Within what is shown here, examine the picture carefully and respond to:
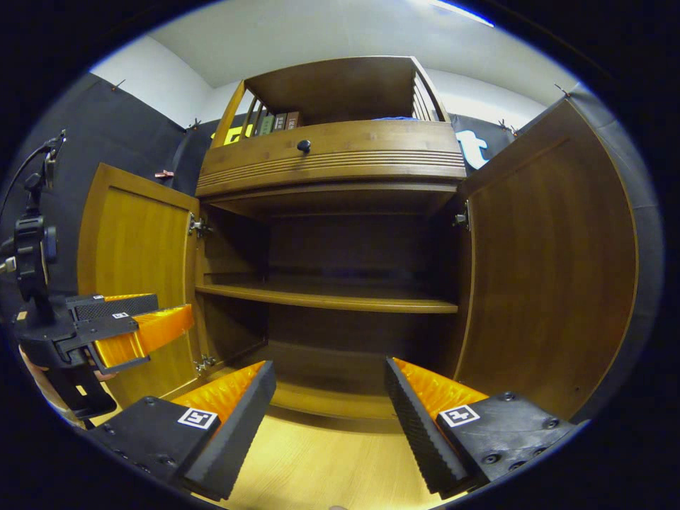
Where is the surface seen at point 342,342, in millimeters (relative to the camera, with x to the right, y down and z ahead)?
(9, 255, 548)

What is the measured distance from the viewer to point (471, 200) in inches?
9.18

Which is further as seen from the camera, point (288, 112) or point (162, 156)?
point (162, 156)

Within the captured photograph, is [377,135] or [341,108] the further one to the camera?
[341,108]

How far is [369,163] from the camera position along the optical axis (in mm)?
273

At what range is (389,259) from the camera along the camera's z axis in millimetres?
531

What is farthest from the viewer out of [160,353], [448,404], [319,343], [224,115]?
[319,343]

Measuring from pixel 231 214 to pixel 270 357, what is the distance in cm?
40.2

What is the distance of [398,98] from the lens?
41.2 centimetres

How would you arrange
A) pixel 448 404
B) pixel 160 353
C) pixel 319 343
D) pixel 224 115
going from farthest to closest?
pixel 319 343 → pixel 224 115 → pixel 160 353 → pixel 448 404

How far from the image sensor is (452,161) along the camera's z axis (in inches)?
9.98

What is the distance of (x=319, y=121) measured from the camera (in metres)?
0.529

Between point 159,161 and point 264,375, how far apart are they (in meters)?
1.057

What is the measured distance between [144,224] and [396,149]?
0.360 metres

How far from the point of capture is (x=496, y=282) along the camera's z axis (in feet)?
0.615

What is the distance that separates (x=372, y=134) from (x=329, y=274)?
0.378 m

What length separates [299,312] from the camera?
57.5cm

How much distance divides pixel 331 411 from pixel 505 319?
306mm

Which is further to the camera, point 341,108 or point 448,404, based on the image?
point 341,108

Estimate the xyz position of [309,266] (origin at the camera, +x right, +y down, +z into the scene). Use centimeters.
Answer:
(-7.7, 3.3, 56.4)

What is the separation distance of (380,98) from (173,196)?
1.644 feet

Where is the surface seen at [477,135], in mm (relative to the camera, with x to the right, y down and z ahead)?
(452, -441, 547)

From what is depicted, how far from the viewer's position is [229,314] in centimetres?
43.7
